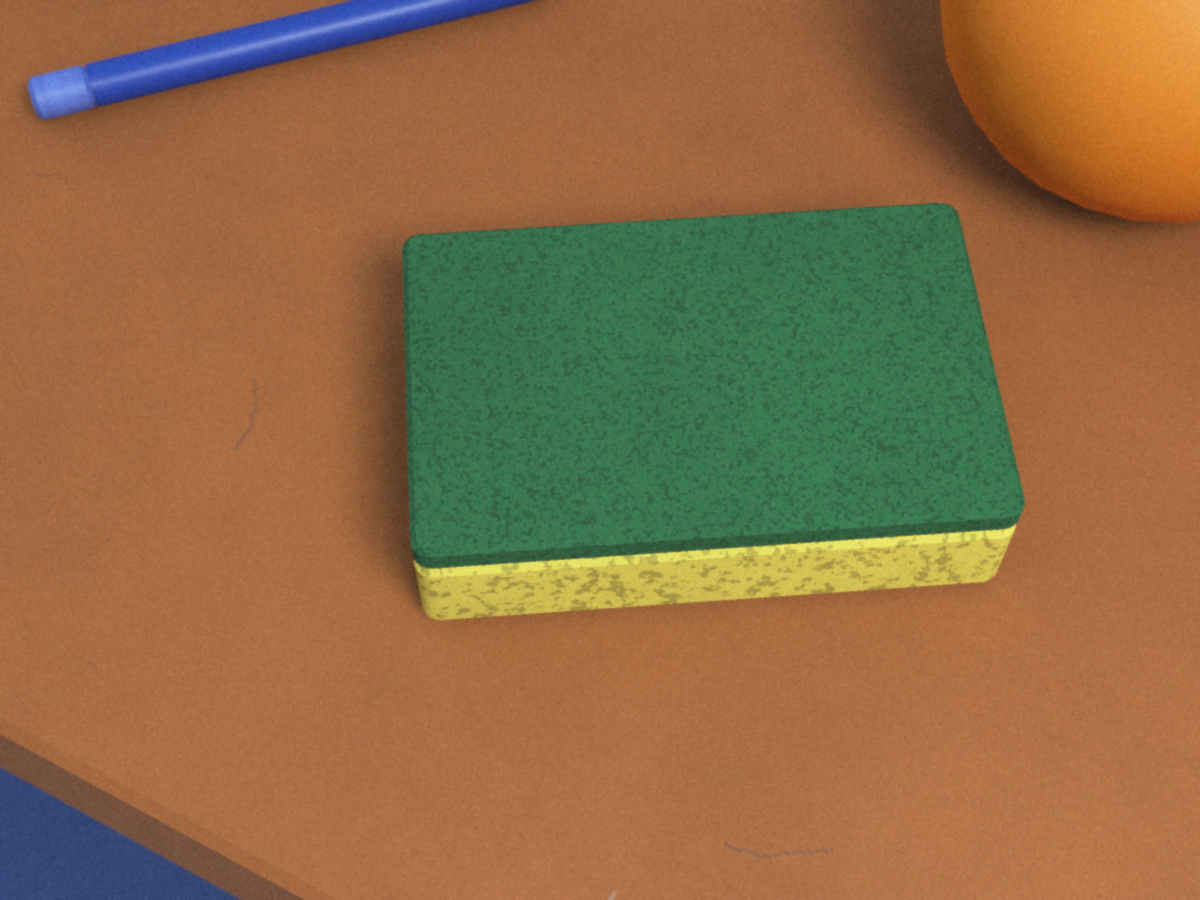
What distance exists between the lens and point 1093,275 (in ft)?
1.10

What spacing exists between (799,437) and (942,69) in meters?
0.11

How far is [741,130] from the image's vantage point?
1.158 ft

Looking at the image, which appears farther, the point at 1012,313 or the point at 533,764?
the point at 1012,313

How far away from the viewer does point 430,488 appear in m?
0.28

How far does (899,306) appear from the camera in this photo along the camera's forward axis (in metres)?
0.30

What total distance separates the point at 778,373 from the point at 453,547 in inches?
2.41

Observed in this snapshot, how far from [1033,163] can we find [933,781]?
0.365 ft

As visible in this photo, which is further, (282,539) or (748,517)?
(282,539)

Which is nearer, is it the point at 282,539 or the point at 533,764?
the point at 533,764

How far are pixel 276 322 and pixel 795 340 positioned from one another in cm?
9.8

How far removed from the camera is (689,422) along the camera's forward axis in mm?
288

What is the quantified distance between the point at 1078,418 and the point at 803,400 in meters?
0.06

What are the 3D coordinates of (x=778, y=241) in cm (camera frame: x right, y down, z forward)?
(3.1, -3.6, 30.7)

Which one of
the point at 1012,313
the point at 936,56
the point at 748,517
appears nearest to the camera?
the point at 748,517

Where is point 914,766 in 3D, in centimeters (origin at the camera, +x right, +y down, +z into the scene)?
(5.0, 5.1, 28.5)

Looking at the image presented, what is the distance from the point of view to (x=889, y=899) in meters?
0.27

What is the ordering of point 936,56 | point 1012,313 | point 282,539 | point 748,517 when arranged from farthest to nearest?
point 936,56 > point 1012,313 > point 282,539 > point 748,517

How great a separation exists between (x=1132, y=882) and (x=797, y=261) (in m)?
0.11

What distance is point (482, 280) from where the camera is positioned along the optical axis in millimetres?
302

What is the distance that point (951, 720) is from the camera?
0.947 feet

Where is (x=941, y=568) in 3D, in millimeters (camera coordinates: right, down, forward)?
(56, 20, 294)

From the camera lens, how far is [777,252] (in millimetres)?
305
